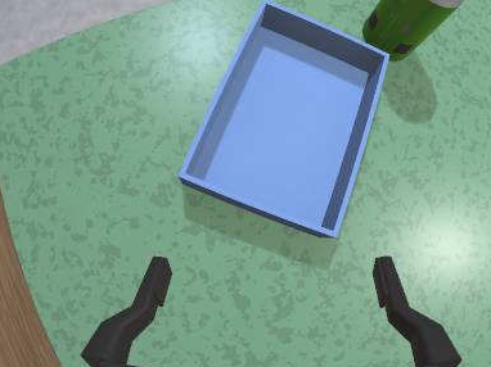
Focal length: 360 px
<question>How far past the fingertips, in the pointing direction, is the can? Round it.</question>
<answer>around 9 in</answer>
<question>Give the lateral move that would center the gripper on the can. Round it.</question>
<answer>5 in right</answer>
<question>how much distance between gripper fingers and the tray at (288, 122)
Round it.</question>
<answer>around 9 in</answer>
